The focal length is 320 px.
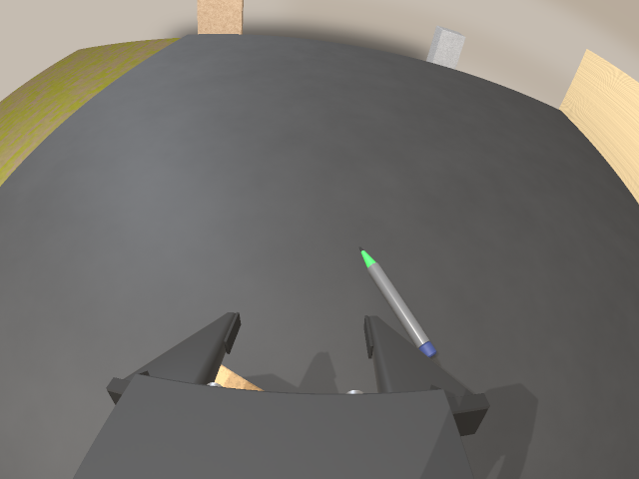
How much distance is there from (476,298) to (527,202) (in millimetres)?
183

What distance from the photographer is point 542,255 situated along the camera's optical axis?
263 millimetres

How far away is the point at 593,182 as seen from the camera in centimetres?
40.4

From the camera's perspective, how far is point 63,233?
0.697 feet

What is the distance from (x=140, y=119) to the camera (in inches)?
13.27

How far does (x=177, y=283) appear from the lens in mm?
201

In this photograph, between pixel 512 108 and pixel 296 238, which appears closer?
pixel 296 238

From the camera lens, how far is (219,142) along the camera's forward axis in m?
0.314

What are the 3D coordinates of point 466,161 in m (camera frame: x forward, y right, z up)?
(0.353, 0.182, 0.097)

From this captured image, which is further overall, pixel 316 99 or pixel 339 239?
pixel 316 99

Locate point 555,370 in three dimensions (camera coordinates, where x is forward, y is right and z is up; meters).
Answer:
(0.184, 0.185, -0.103)

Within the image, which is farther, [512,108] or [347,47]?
[347,47]

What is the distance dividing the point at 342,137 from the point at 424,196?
118mm

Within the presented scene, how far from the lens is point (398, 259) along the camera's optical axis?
0.238 metres

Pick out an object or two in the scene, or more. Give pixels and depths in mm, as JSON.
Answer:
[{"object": "pen", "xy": [398, 306], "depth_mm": 201}]

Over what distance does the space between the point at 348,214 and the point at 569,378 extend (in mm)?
236

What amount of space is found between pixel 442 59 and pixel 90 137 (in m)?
1.658

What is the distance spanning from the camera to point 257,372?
0.560 feet
